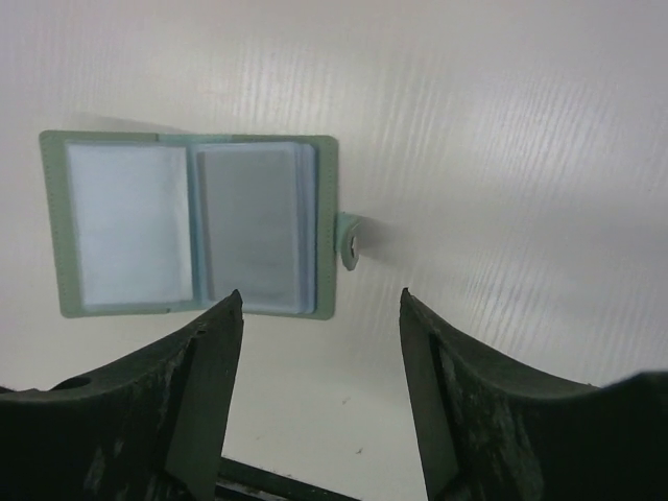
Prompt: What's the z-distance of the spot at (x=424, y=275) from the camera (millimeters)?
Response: About 225 millimeters from the camera.

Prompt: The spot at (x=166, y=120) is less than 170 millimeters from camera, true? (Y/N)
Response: N.

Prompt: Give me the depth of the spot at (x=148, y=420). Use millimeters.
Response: Somewhere near 74 millimeters.

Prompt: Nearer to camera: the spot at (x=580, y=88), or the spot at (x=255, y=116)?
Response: Going with the spot at (x=580, y=88).

